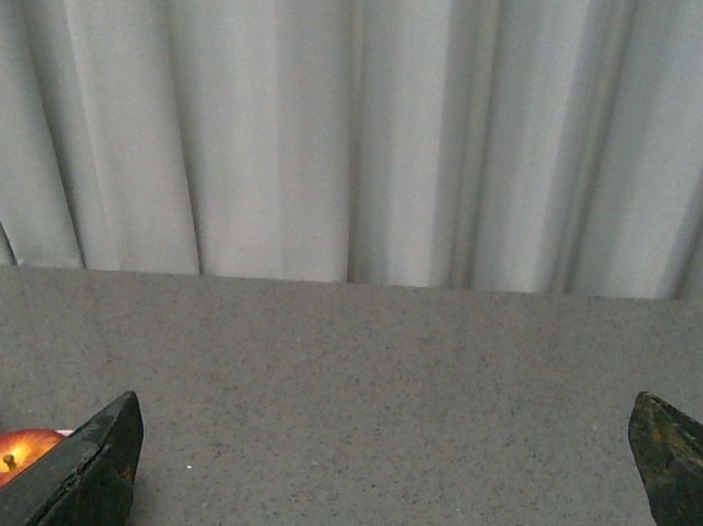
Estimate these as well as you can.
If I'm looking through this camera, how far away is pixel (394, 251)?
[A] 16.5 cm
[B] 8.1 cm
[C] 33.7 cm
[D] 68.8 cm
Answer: [D] 68.8 cm
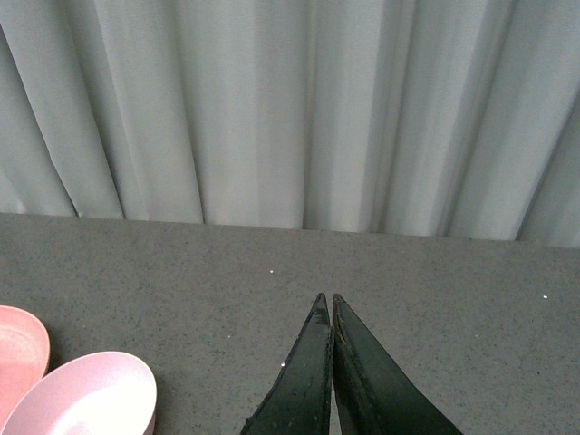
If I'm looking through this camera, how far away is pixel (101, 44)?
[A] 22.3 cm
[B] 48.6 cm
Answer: [B] 48.6 cm
